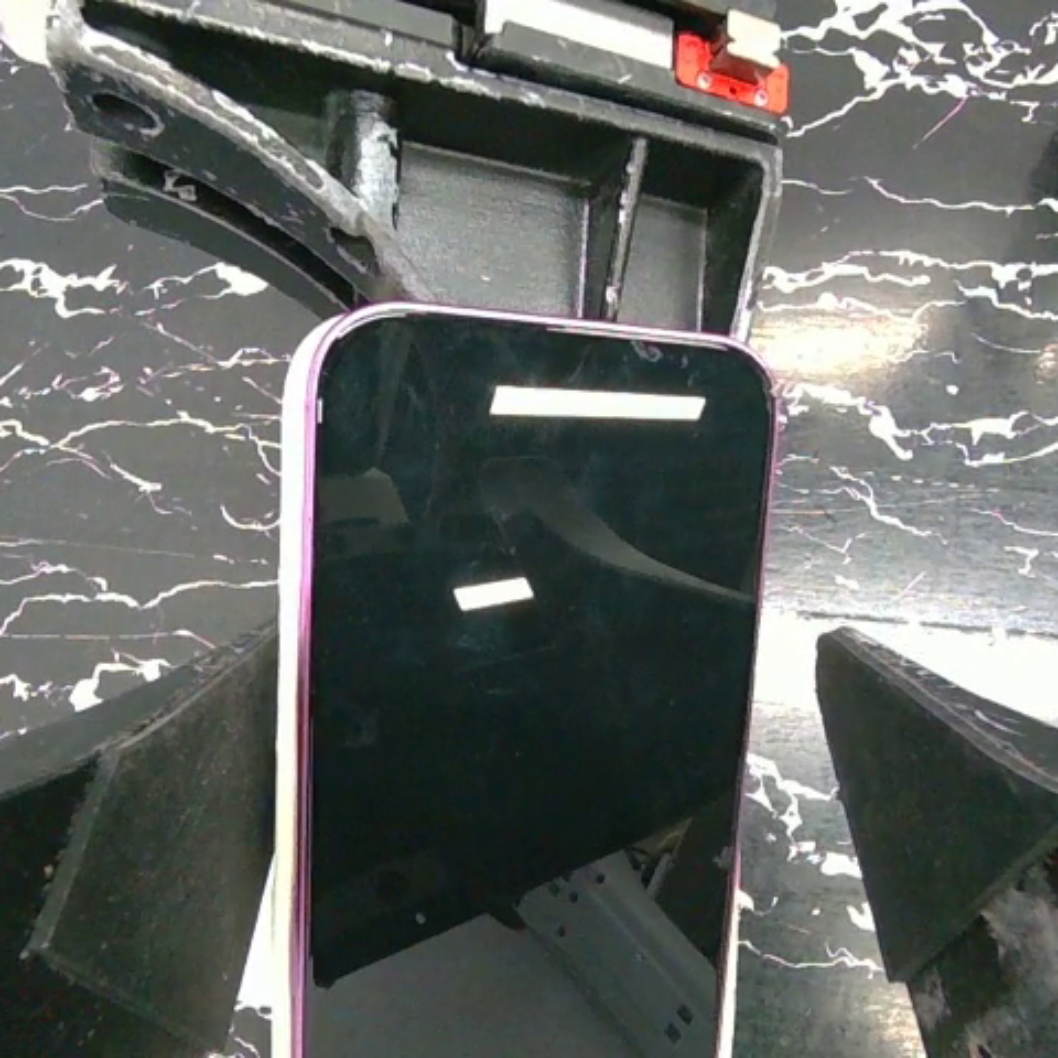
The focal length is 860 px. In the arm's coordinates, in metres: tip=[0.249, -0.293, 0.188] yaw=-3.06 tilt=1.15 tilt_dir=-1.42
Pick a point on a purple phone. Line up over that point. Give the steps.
Purple phone: pixel (536, 706)
Going straight down, the gripper lands at: (569, 648)
Gap right in the picture: about -0.002 m
Gap up in the picture: about -0.012 m
Picture right, in the arm's axes = (cos(yaw), sin(yaw)) = (cos(-3.06), sin(-3.06)) = (-0.997, -0.082)
Picture up, in the arm's axes = (-sin(yaw), cos(yaw)) = (0.082, -0.997)
Move = gap right * picture right + gap up * picture up = -0.002 * (-0.997, -0.082) + (-0.012) * (0.082, -0.997) = (0.001, 0.012) m
Goal = tip + move = (0.249, -0.293) + (0.001, 0.012) = (0.250, -0.281) m
Distance to move = sqrt(0.001^2 + 0.012^2) = 0.012 m
Lined up already (within 0.02 m)? 0.012 < 0.02, so yes
